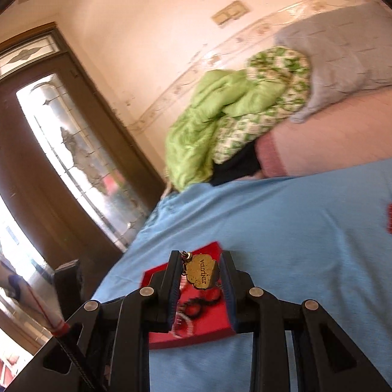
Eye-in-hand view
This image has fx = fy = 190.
Prompt: Camera-to-red tray near x=211, y=320 range in inches? No need to be exact.
Response: Roughly 11 inches.

Prompt: If you measured straight from the red tray near x=211, y=320 to the gold tag marked JINLUDA near x=202, y=274 with a ruler, what would you get in inches? No need to be exact.
Response: Roughly 10 inches.

Prompt: The gold tag marked JINLUDA near x=202, y=274 — depth in inches? No need to be exact.
Response: Roughly 4 inches.

Prompt: Check: pixel x=127, y=220 nearer than 90 inches to camera? (Y/N)
Response: Y.

